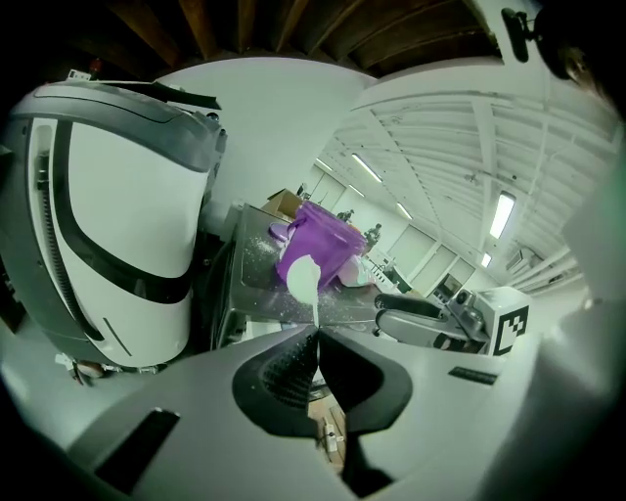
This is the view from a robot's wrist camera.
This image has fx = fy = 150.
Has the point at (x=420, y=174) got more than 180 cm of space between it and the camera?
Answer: Yes
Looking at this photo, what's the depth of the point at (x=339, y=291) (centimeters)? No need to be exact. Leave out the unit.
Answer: 42
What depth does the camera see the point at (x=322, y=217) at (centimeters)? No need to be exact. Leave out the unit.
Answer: 25
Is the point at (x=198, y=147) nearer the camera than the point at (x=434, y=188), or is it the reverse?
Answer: point at (x=198, y=147)
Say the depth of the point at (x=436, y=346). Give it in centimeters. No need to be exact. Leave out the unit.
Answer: 12
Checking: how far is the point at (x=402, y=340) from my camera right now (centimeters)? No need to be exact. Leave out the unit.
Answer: 13
